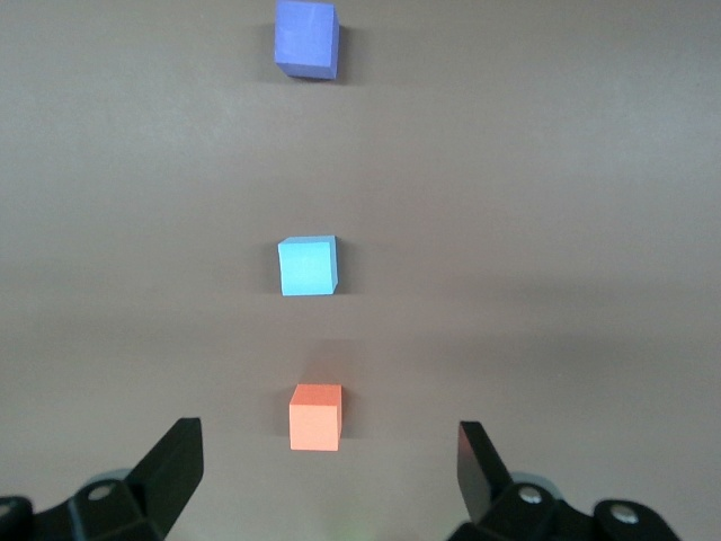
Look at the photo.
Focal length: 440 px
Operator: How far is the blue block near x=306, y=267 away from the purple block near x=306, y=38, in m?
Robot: My estimate is 0.240 m.
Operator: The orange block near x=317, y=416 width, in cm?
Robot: Roughly 6.5 cm.
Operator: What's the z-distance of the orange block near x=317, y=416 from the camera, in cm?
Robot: 54.4 cm from the camera.
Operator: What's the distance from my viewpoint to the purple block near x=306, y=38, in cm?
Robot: About 44.8 cm from the camera.
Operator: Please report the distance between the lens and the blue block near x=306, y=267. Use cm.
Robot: 49.3 cm from the camera.
